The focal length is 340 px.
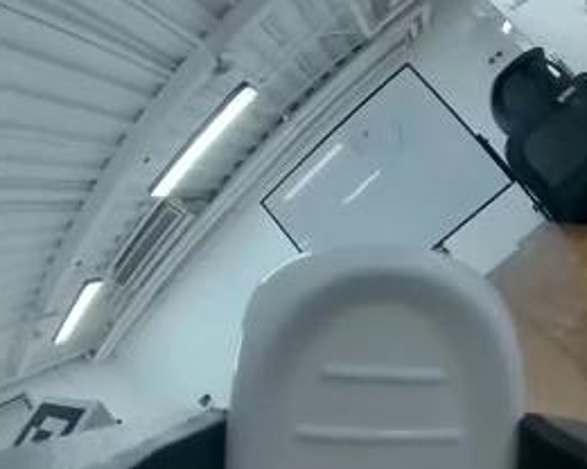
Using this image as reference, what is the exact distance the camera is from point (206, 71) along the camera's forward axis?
226.1 centimetres

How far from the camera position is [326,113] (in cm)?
348.3

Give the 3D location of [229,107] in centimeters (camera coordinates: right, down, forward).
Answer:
(-49.0, -93.1, 246.9)

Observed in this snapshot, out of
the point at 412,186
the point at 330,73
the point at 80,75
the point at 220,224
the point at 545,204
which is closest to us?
the point at 545,204

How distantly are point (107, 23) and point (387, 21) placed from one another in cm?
228.0

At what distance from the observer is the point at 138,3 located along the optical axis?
1708mm

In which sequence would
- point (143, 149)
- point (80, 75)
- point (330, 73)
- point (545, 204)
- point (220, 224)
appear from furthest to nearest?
1. point (220, 224)
2. point (330, 73)
3. point (143, 149)
4. point (80, 75)
5. point (545, 204)

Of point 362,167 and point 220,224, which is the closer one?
point 362,167

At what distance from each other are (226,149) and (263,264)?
1332 mm

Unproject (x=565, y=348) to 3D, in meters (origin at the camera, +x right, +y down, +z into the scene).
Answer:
(0.323, 0.140, 0.315)

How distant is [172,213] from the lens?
3.511 meters

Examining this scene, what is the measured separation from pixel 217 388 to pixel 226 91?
352.1cm

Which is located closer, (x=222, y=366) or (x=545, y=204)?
(x=545, y=204)

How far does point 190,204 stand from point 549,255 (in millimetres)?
3676

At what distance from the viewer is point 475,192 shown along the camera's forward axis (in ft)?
4.815

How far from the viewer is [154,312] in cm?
459.0

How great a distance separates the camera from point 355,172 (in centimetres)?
175.9

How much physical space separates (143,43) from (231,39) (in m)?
0.567

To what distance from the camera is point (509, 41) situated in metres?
2.714

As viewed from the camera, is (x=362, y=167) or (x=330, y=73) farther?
(x=330, y=73)

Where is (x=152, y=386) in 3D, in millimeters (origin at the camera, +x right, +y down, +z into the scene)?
(-2111, 2165, 4690)

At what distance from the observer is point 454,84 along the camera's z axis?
2.980 metres

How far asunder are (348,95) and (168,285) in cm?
320.6
